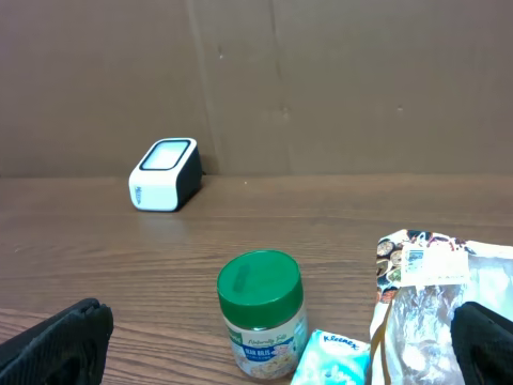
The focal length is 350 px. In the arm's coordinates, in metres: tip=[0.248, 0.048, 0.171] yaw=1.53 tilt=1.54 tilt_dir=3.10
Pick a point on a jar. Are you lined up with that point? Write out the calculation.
Jar: pixel (260, 277)
Spot straight below the gripper: below the image
Gap right in the image: about -0.034 m
Gap up in the image: about 0.142 m
Image right, in the arm's axes = (cos(yaw), sin(yaw)) = (cos(1.53), sin(1.53)) = (0.041, 0.999)
Image up, in the arm's axes = (-sin(yaw), cos(yaw)) = (-0.999, 0.041)
Move = gap right * image right + gap up * image up = -0.034 * (0.041, 0.999) + 0.142 * (-0.999, 0.041) = (-0.143, -0.028) m
Target = tip + move = (0.248, 0.048) + (-0.143, -0.028) = (0.105, 0.020) m
Length of the move = sqrt((-0.143)^2 + (-0.028)^2) = 0.146 m
Lined up (within 0.02 m)? 0.146 >= 0.02, so no
